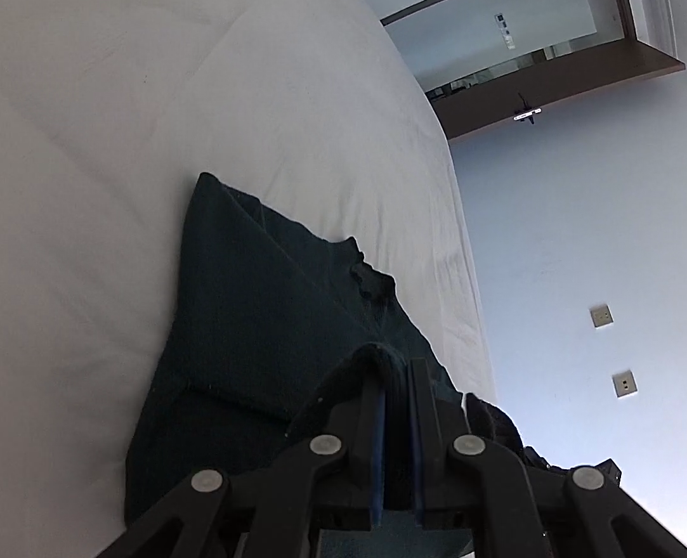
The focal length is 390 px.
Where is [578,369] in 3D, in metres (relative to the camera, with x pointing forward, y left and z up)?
(1.368, -0.956, -0.388)

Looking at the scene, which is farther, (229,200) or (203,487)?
(229,200)

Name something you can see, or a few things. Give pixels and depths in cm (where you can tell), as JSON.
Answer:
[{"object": "open doorway", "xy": [521, 37], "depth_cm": 303.3}, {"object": "white bed", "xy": [77, 82]}, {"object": "dark green knitted garment", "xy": [261, 310], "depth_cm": 29.7}]

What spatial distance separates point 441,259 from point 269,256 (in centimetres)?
54.5

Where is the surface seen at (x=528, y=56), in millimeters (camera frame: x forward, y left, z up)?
(3271, -1875, 2344)

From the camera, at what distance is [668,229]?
134.0 cm

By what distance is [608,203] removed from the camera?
62.42 inches

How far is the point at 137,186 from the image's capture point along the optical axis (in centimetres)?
23.4

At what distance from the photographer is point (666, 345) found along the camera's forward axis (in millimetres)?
1162

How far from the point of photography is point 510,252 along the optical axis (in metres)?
1.789

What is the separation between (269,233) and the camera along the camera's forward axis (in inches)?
13.25

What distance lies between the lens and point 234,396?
24.3 centimetres

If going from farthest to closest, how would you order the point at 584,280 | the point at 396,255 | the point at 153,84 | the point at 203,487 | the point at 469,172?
the point at 469,172 > the point at 584,280 > the point at 396,255 > the point at 153,84 > the point at 203,487

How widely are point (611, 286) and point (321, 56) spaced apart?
1.535 m

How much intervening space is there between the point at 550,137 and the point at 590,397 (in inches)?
59.09

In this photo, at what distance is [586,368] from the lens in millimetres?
1352

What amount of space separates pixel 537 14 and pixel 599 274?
2.921 m

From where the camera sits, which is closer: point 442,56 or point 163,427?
point 163,427
